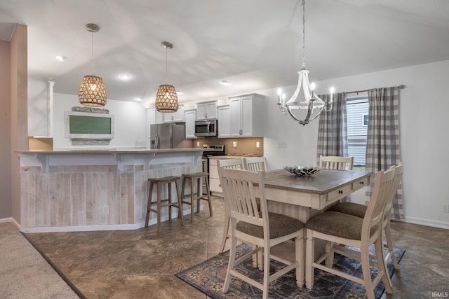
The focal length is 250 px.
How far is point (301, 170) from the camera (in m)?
2.538
